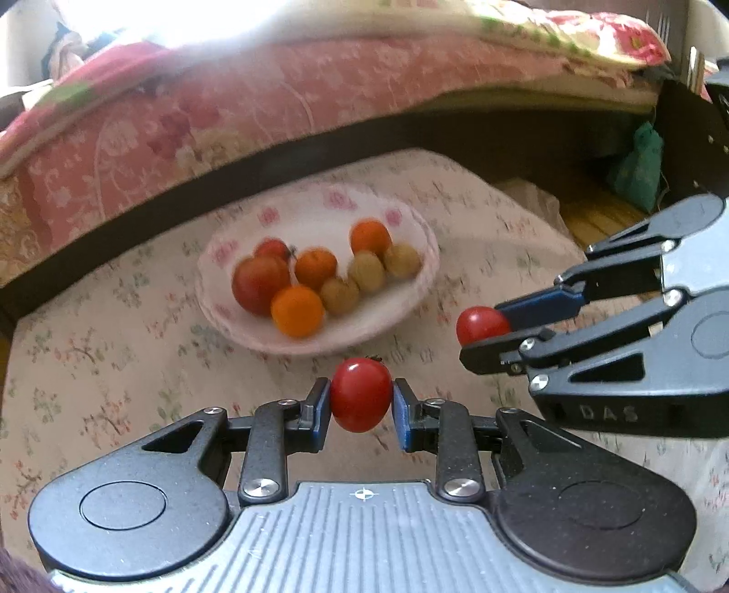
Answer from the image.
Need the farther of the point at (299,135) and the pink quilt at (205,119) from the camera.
The point at (299,135)
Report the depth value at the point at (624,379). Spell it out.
Three inches
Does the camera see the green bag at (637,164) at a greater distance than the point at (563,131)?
Yes
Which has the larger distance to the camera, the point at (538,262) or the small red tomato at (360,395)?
The point at (538,262)
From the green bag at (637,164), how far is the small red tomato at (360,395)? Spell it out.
Forty-seven inches
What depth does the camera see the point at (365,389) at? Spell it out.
Five inches
